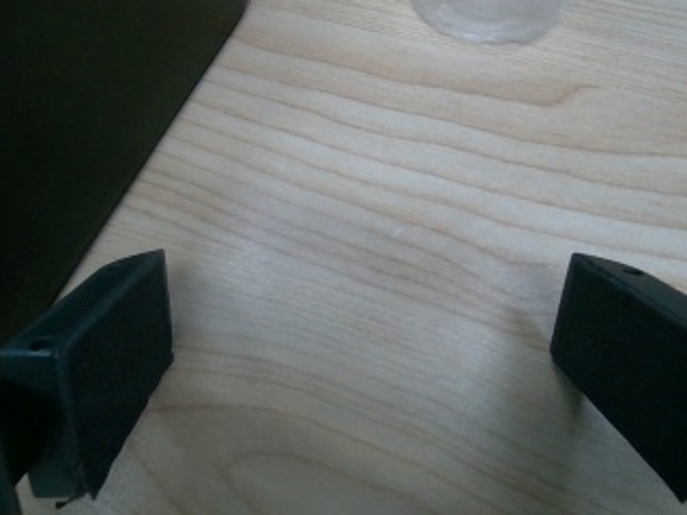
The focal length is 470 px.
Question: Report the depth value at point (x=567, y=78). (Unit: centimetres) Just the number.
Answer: 14.2

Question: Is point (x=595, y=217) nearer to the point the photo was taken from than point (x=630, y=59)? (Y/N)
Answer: Y

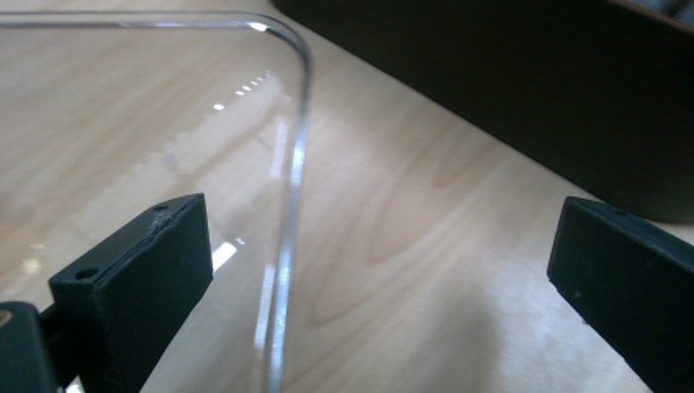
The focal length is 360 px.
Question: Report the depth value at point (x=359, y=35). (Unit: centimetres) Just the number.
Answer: 15.6

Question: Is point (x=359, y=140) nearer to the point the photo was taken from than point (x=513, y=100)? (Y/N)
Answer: N

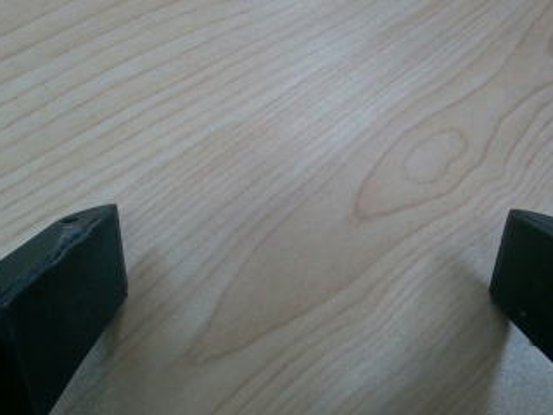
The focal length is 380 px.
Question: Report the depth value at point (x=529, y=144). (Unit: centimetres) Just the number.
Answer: 11.6

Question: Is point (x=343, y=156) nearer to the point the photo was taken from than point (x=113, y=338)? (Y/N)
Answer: N

